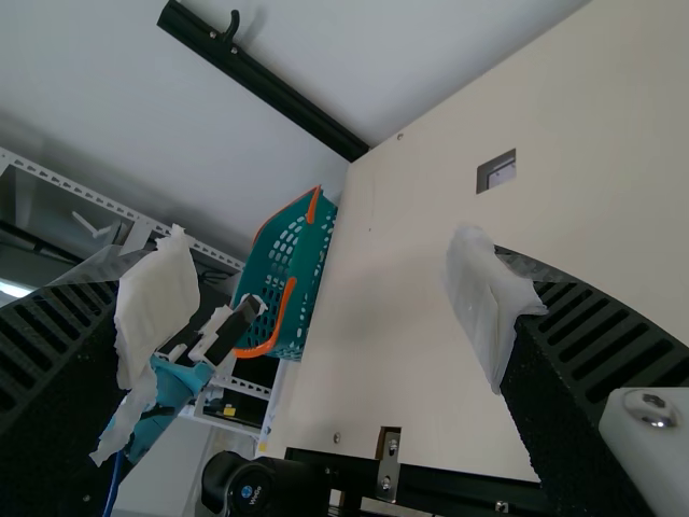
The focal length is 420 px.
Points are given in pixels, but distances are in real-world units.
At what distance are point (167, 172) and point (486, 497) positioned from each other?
1177 mm

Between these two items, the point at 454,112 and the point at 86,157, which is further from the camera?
the point at 86,157

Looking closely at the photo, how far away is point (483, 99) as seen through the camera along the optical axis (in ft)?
2.175

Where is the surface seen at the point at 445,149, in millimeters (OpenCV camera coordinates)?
(163, -178, 689)

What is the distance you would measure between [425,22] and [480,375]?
0.568 meters

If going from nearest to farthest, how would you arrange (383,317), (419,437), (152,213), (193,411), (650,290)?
(650,290)
(419,437)
(383,317)
(152,213)
(193,411)

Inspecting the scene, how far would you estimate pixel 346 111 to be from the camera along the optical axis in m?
0.897

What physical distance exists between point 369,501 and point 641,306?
0.374 meters

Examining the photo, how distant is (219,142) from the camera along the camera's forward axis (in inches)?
42.46

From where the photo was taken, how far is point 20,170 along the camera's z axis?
1.148m

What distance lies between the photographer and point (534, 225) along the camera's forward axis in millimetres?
484

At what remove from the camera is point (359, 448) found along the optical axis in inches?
21.85

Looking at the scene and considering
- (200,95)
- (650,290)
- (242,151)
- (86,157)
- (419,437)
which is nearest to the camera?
(650,290)

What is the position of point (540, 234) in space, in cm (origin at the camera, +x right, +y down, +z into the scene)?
(22.0, -2.7, 47.2)

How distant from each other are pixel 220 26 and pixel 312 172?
1.377 ft

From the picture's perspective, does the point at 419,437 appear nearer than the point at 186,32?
Yes

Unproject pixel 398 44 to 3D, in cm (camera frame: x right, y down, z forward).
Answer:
(9.4, -37.4, 73.7)

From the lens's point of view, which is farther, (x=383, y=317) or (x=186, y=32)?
(x=186, y=32)

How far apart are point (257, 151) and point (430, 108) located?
0.458 meters

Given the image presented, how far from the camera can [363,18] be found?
2.330 ft

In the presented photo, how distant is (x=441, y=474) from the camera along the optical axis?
1.459ft

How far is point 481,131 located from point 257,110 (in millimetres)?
534

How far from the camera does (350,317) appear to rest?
0.702 metres
